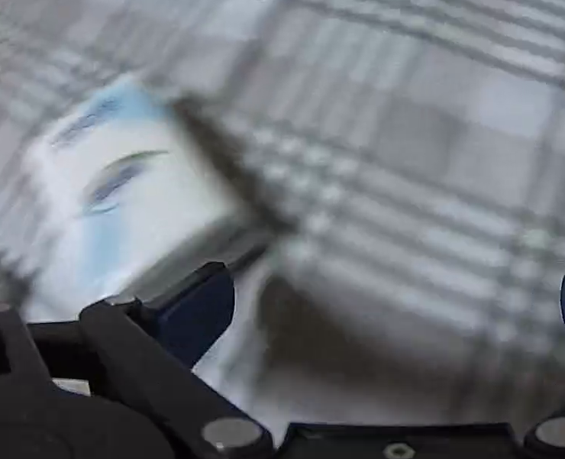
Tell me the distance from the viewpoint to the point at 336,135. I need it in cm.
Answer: Around 18.7cm
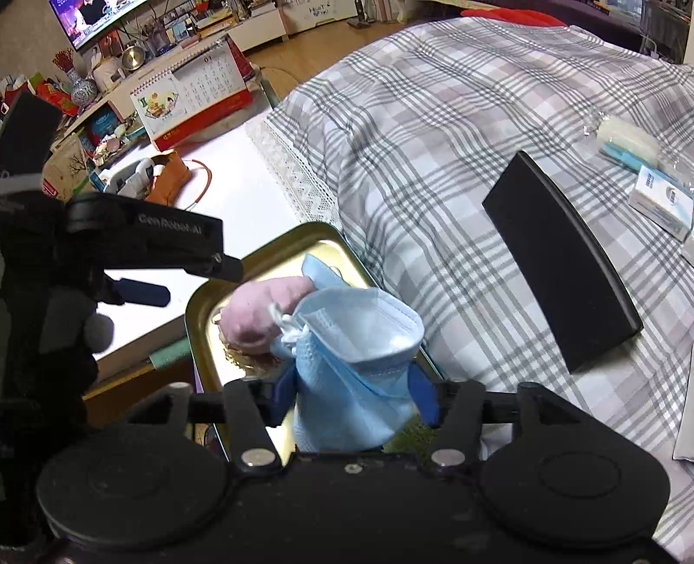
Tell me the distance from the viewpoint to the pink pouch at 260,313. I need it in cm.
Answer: Around 24.6cm
